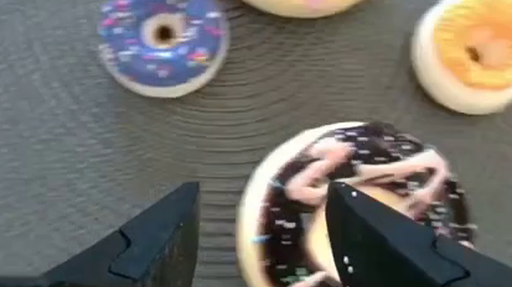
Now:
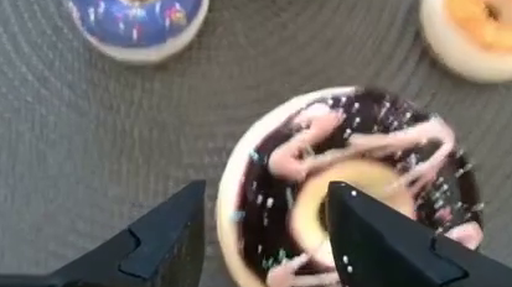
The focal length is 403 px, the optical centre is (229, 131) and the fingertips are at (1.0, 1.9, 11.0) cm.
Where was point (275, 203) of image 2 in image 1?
[294, 227]
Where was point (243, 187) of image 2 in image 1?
[263, 212]
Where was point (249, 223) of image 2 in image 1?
[274, 244]
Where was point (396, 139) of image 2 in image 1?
[397, 168]
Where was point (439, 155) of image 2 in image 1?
[435, 181]
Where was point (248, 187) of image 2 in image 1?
[268, 212]
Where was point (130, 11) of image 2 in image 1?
[157, 54]
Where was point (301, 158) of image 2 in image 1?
[316, 186]
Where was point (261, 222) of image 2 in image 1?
[279, 243]
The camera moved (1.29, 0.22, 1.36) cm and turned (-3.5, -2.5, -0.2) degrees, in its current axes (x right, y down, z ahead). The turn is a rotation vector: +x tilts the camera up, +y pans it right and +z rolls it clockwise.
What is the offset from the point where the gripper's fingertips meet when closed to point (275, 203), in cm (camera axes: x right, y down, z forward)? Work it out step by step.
In image 1: (294, 227)
Lens distortion: small
Corrected for the turn = (294, 227) rotated by (3.5, 2.5, 0.2) degrees = (311, 202)
Parallax in x = 311 − 275 = 36 px
Pixels from centre = 311 − 229 = 82 px
Depth = (focal length × move right − pixels from centre × move ahead) ÷ parallax = (403 × 1.29 − 82 × 1.36) ÷ 36 = (519.87 − 111.52) ÷ 36 = 408.35 ÷ 36 = 11.3 cm
Right of the camera = (x − centre x) × depth ÷ focal length = (275 − 229) × 11.3 ÷ 403 = 1.3 cm
Down from the camera = (y − centre y) × depth ÷ focal length = (203 − 131) × 11.3 ÷ 403 = 2.0 cm
From the fingertips = (right, down, depth) − fingertips = (1.3, 2.0, 11.3) − (1.0, 1.9, 11.0) = (0.3, 0.1, 0.3) cm
Between the fingers? yes
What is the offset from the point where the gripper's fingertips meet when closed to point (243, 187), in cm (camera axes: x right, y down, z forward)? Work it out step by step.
In image 1: (263, 212)
Lens distortion: small
Corrected for the turn = (263, 212) rotated by (3.5, 2.5, 0.2) degrees = (280, 187)
Parallax in x = 280 − 243 = 37 px
Pixels from centre = 280 − 229 = 51 px
Depth = (focal length × move right − pixels from centre × move ahead) ÷ parallax = (403 × 1.29 − 51 × 1.36) ÷ 37 = (519.87 − 69.36) ÷ 37 = 450.51 ÷ 37 = 12.2 cm
Right of the camera = (x − centre x) × depth ÷ focal length = (243 − 229) × 12.2 ÷ 403 = 0.4 cm
Down from the camera = (y − centre y) × depth ÷ focal length = (187 − 131) × 12.2 ÷ 403 = 1.7 cm
From the fingertips = (right, down, depth) − fingertips = (0.4, 1.7, 12.2) − (1.0, 1.9, 11.0) = (-0.6, -0.2, 1.2) cm
Between the fingers? maybe
